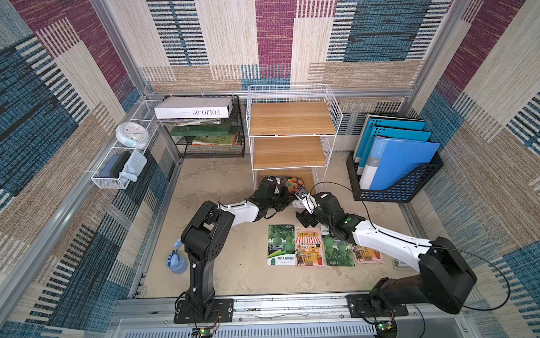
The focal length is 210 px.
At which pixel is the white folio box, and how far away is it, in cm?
(199, 107), 80.7 cm
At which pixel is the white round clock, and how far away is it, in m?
(132, 134), 0.760 m
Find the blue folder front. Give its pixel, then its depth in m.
(390, 161), 0.889 m
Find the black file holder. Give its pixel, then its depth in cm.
(404, 188), 94.0 cm
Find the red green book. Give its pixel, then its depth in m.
(225, 140), 1.028 m
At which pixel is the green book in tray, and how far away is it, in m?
(223, 129), 1.033 m
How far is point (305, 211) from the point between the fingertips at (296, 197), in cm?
17.1
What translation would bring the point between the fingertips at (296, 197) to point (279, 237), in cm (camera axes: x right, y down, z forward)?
-7.7, 16.8, -3.2
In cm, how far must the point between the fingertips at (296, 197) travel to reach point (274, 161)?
19.9
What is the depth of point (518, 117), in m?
0.57
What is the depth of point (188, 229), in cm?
53.8
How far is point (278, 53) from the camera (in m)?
0.84
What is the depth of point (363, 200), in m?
1.01
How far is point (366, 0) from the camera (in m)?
0.71
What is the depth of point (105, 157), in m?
0.69
